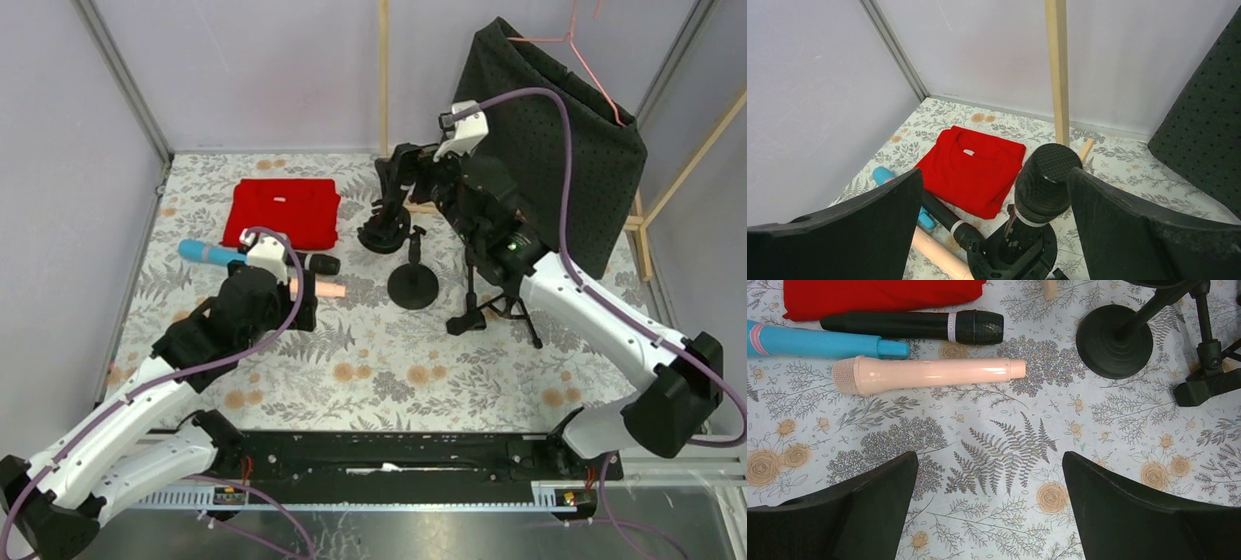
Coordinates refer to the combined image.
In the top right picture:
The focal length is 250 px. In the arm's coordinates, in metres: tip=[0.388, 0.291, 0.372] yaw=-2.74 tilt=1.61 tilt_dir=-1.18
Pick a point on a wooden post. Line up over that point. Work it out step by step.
Wooden post: at (1056, 70)
Going straight down, the gripper lands at: (1033, 261)
Offset right in the picture: about 0.061 m
Offset up in the picture: about 0.169 m
Picture right, in the arm's axes = (cos(yaw), sin(yaw)) = (cos(-2.74), sin(-2.74)) = (-0.920, -0.391)
Picture up, in the arm's axes = (-sin(yaw), cos(yaw)) = (0.391, -0.920)
Move = offset right * picture right + offset up * picture up = 0.061 * (-0.920, -0.391) + 0.169 * (0.391, -0.920) = (0.010, -0.179) m
Goal = tip + move = (0.388, 0.291) + (0.010, -0.179) = (0.398, 0.112) m
Distance to move = sqrt(0.010^2 + (-0.179)^2) = 0.179 m
Already lined up (within 0.02 m)? 0.179 >= 0.02, so no
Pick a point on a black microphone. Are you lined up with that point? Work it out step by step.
Black microphone: at (1045, 180)
Going straight down, the gripper lands at: (1033, 261)
Offset right in the picture: about 0.028 m
Offset up in the picture: about 0.005 m
Picture right, in the arm's axes = (cos(yaw), sin(yaw)) = (cos(-2.74), sin(-2.74)) = (-0.920, -0.391)
Picture up, in the arm's axes = (-sin(yaw), cos(yaw)) = (0.391, -0.920)
Move = offset right * picture right + offset up * picture up = 0.028 * (-0.920, -0.391) + 0.005 * (0.391, -0.920) = (-0.024, -0.016) m
Goal = tip + move = (0.388, 0.291) + (-0.024, -0.016) = (0.364, 0.275) m
Distance to move = sqrt((-0.024)^2 + (-0.016)^2) = 0.029 m
Lined up (within 0.02 m)? 0.029 >= 0.02, so no
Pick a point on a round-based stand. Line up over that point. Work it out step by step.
Round-based stand: at (1011, 254)
Going straight down, the gripper lands at: (1033, 261)
Offset right in the picture: about -0.021 m
Offset up in the picture: about 0.005 m
Picture right, in the arm's axes = (cos(yaw), sin(yaw)) = (cos(-2.74), sin(-2.74)) = (-0.920, -0.391)
Picture up, in the arm's axes = (-sin(yaw), cos(yaw)) = (0.391, -0.920)
Move = offset right * picture right + offset up * picture up = -0.021 * (-0.920, -0.391) + 0.005 * (0.391, -0.920) = (0.021, 0.004) m
Goal = tip + move = (0.388, 0.291) + (0.021, 0.004) = (0.409, 0.295) m
Distance to move = sqrt(0.021^2 + 0.004^2) = 0.021 m
Already lined up (within 0.02 m)? 0.021 >= 0.02, so no
